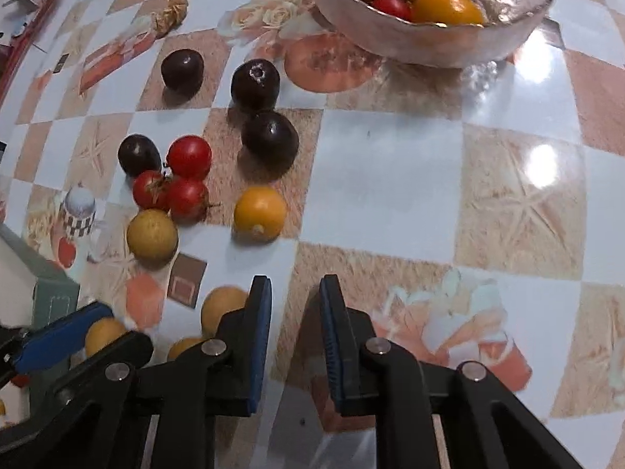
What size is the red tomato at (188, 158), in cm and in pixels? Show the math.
True span ≈ 2.1 cm
Edges: (185, 177), (193, 135)
Span in pixels = √((193 - 185)² + (177 - 135)²) = 43 px
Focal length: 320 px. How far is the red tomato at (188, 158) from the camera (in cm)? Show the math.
Depth = focal length × true span / span in pixels = 320 × 2.1 / 43 = 15.6 cm
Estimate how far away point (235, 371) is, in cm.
7.3
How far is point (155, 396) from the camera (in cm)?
6.1
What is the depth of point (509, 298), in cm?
10.5
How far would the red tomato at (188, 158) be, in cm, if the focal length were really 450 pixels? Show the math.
Depth = focal length × true span / span in pixels = 450 × 2.1 / 43 = 22.0 cm
